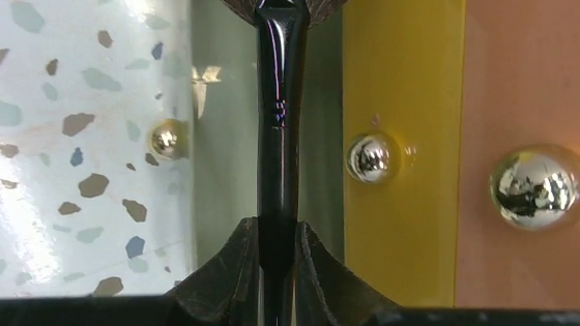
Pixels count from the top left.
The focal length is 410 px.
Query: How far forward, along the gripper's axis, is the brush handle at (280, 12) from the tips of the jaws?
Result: 41 mm
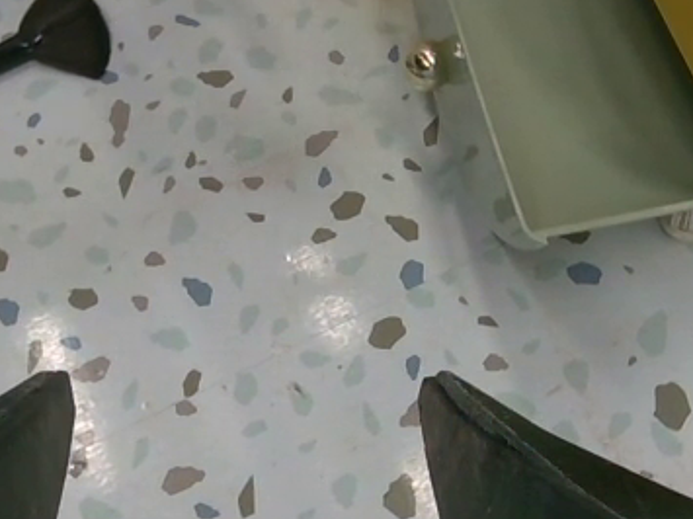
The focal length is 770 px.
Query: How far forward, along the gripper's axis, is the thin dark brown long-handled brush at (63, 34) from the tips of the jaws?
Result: 326 mm
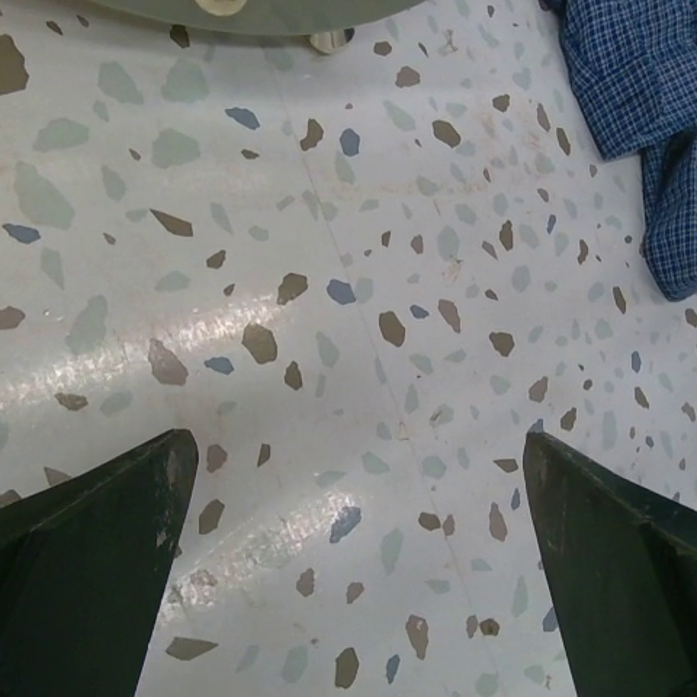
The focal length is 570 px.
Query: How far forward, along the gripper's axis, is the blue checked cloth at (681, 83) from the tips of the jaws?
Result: 360 mm
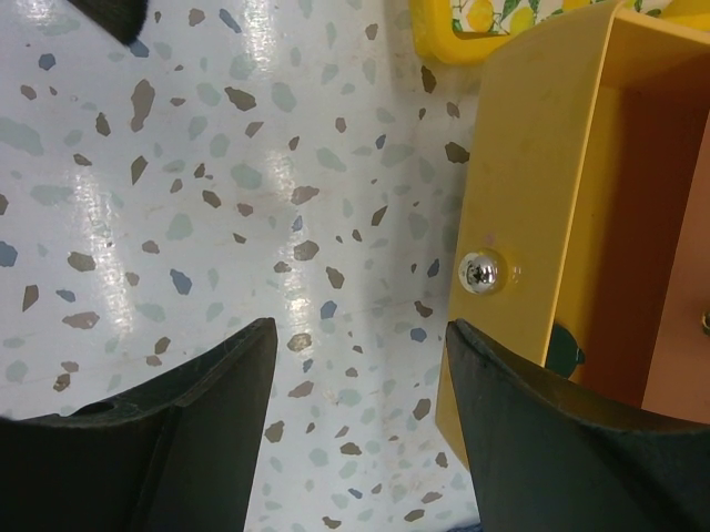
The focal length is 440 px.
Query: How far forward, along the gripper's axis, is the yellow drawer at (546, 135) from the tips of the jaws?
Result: 77 mm
